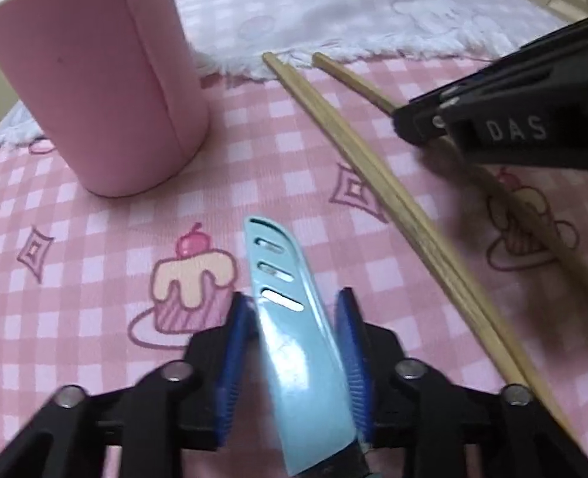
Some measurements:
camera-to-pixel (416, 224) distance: 13.7 cm.
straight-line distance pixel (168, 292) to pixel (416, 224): 10.1 cm.
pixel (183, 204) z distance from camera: 15.4 cm.
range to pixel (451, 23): 21.2 cm.
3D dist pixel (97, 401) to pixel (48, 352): 8.2 cm.
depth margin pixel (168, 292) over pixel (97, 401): 6.6 cm.
